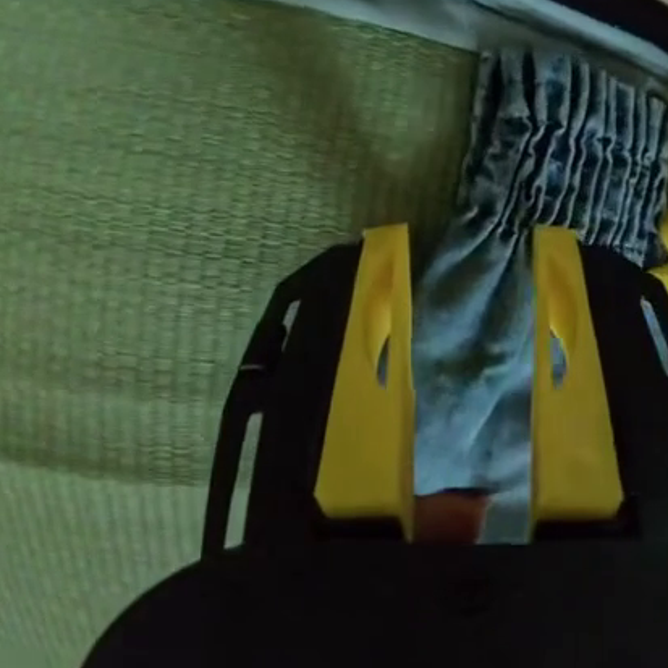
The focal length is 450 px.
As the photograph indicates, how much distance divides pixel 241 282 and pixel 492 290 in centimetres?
11.5

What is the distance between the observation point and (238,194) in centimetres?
20.5

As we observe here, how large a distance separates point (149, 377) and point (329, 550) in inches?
6.96

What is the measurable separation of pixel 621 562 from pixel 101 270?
21.7 centimetres

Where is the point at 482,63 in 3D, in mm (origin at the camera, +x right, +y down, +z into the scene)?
(69, -134, 192)

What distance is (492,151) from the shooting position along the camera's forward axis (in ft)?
0.62

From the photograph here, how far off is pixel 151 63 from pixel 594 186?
0.730ft

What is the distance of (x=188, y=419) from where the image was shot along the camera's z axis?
8.74 inches

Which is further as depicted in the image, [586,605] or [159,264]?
[159,264]

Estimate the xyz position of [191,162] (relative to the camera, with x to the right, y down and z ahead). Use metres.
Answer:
(-0.068, -0.074, 0.198)

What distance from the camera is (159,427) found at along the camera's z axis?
220 mm

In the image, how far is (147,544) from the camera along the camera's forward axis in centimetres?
23.1

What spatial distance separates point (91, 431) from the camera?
0.21 m

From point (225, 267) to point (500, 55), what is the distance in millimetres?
169

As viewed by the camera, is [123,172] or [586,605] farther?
[123,172]

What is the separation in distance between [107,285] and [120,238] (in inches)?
0.86

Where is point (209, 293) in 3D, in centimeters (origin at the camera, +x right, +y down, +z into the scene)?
(-5.8, -1.7, 21.2)

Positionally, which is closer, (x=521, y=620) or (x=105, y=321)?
(x=521, y=620)

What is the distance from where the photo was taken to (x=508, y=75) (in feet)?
0.60

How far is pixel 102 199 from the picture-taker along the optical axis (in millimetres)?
194

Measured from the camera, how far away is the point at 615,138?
0.599ft
